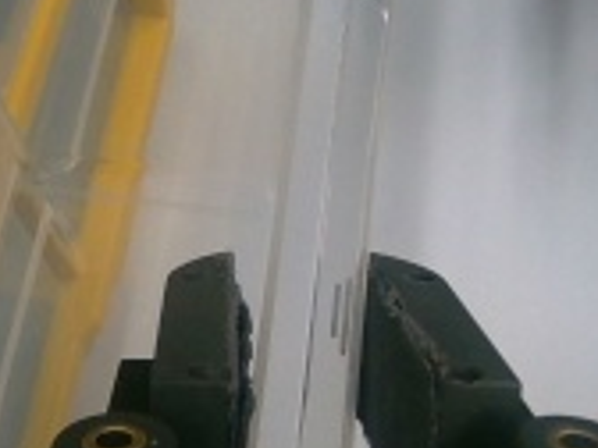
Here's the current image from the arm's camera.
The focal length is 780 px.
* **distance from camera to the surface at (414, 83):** 35 cm
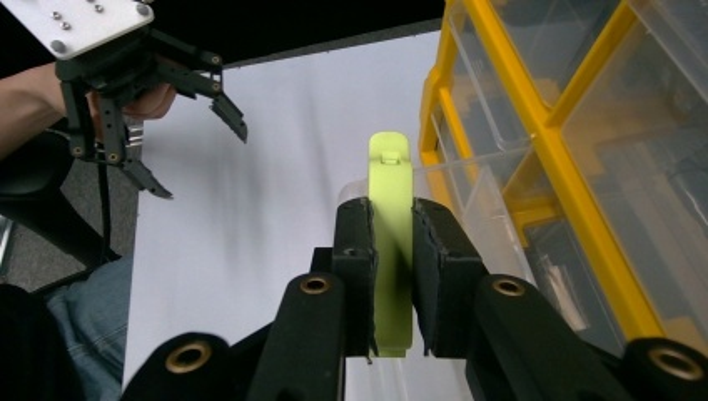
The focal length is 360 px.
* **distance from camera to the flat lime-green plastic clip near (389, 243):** 9 cm
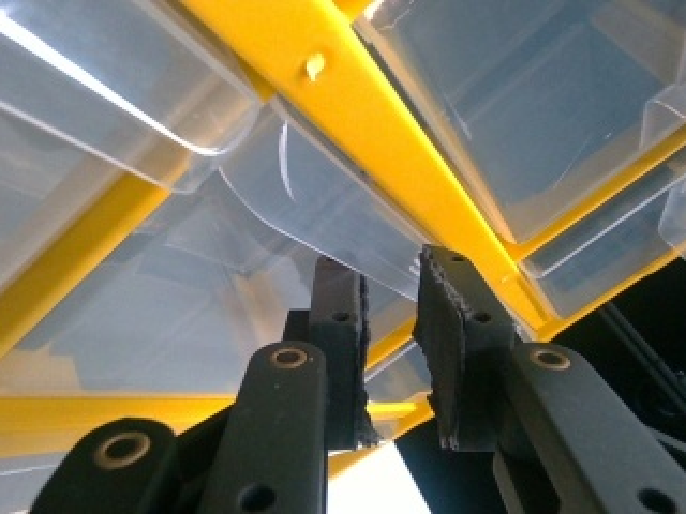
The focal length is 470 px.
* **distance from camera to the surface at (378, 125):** 7 cm
